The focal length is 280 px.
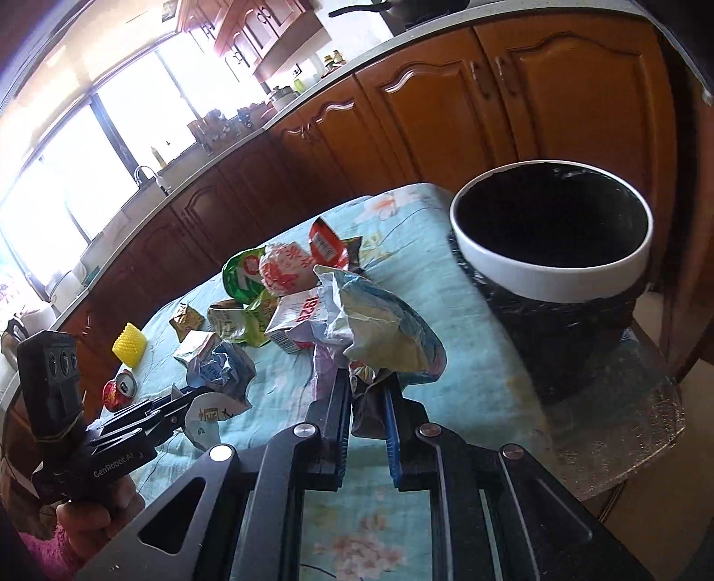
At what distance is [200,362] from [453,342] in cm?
16.2

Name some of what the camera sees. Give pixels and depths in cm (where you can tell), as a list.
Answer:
- bin (551, 267)
- crumpled wrapper (379, 330): 10.1 cm

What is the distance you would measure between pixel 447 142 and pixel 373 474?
85.9cm

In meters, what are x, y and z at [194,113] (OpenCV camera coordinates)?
(-1.275, -1.469, 1.411)

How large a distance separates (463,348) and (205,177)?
64.31 inches

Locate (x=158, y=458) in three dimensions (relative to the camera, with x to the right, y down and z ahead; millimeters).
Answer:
(-254, 189, 233)

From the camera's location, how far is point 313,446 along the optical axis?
72 millimetres

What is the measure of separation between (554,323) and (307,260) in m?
0.221

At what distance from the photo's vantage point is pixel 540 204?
269 millimetres

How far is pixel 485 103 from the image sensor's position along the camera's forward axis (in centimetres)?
51.0

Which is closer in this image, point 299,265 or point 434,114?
point 299,265

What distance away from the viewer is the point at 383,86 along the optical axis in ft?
2.177

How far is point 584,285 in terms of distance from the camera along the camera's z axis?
138 mm

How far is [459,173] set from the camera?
0.769 metres

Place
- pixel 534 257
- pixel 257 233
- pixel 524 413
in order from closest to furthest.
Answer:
pixel 524 413, pixel 534 257, pixel 257 233

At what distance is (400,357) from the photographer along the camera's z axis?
0.102 m

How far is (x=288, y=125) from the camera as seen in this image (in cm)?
115.7

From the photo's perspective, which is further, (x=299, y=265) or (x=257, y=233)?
(x=257, y=233)
